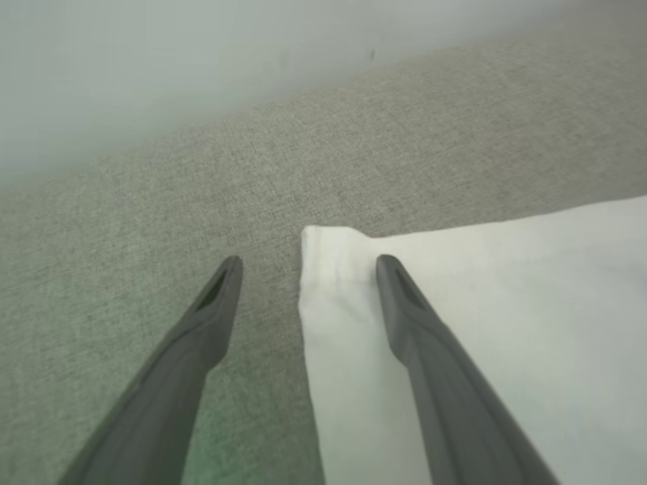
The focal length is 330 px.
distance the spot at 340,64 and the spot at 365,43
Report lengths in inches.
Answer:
1.1 inches
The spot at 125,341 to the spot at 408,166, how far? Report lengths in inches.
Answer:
4.9 inches
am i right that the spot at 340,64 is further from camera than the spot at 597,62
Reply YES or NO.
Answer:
YES
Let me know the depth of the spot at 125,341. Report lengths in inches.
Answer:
3.9 inches
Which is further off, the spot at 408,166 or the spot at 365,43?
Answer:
the spot at 365,43
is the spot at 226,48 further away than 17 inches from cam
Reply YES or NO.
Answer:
NO
